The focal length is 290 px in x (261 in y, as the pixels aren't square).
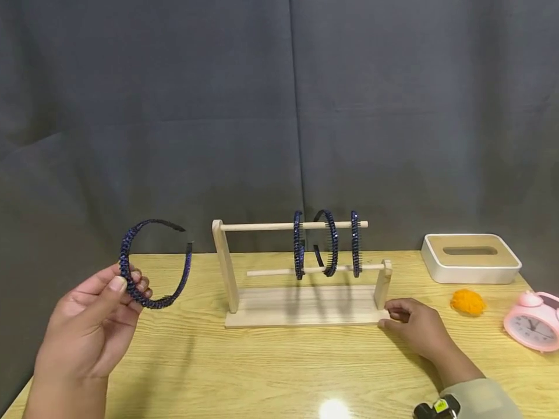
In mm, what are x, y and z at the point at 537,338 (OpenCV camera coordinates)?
(468, 259, 502)

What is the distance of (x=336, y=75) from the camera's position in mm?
486

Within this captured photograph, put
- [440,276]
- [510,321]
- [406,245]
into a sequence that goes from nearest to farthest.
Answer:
[510,321] < [440,276] < [406,245]

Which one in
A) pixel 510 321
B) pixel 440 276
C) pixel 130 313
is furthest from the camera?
pixel 440 276

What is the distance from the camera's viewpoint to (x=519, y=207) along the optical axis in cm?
60.4

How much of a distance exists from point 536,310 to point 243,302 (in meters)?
0.551

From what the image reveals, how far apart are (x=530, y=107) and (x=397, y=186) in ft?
0.878

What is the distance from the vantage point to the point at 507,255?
24.59 inches

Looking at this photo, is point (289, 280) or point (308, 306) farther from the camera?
point (289, 280)

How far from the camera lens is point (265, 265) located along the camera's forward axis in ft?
2.419

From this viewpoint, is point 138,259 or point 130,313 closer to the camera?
point 130,313

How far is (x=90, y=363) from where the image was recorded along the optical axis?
312mm

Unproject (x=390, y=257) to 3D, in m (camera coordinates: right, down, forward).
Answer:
(0.281, 0.133, 0.723)

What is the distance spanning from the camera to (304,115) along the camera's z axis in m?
0.538

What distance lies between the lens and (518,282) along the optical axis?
0.628 meters

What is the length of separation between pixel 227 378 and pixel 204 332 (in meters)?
0.112

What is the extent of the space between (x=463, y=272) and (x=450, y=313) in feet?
0.337

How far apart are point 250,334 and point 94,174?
0.485 m

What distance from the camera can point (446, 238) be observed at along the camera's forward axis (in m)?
0.680

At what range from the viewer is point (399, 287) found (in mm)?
642

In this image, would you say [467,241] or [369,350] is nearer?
[369,350]

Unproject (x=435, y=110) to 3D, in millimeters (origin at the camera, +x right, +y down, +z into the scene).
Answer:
(284, -198, 515)

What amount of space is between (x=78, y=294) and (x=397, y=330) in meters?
0.497
